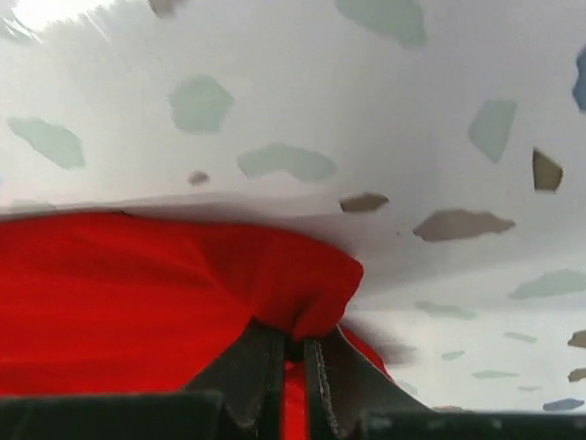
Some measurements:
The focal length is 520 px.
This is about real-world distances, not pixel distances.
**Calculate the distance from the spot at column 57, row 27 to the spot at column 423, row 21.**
~5.8 centimeters

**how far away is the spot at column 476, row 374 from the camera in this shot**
The camera is 18.0 centimeters from the spot at column 476, row 374.

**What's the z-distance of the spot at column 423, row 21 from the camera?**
Somewhere near 7.8 centimeters.

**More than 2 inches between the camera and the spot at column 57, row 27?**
Yes.

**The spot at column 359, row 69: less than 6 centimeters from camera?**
No.

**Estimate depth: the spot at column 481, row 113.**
It's roughly 9.0 centimeters from the lens.

